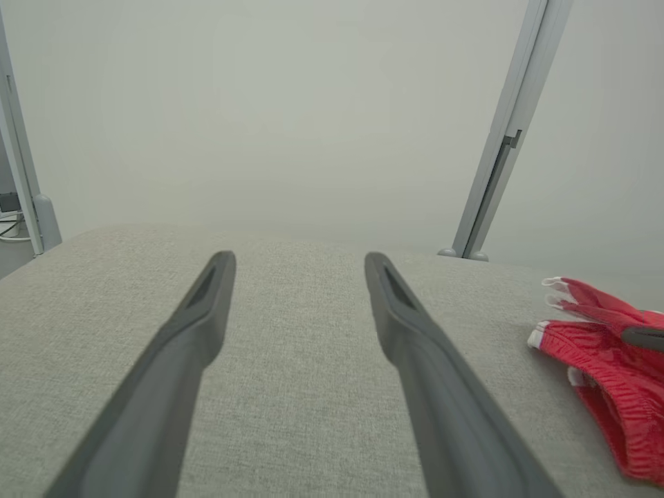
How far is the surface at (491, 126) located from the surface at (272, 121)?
42.3 centimeters.
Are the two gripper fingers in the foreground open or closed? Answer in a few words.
Open
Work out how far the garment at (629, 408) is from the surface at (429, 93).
57.2 centimeters.
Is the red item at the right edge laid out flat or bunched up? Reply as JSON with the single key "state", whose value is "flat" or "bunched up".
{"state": "bunched up"}
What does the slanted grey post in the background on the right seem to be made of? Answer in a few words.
Metal
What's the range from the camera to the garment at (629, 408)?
20.8 centimeters.
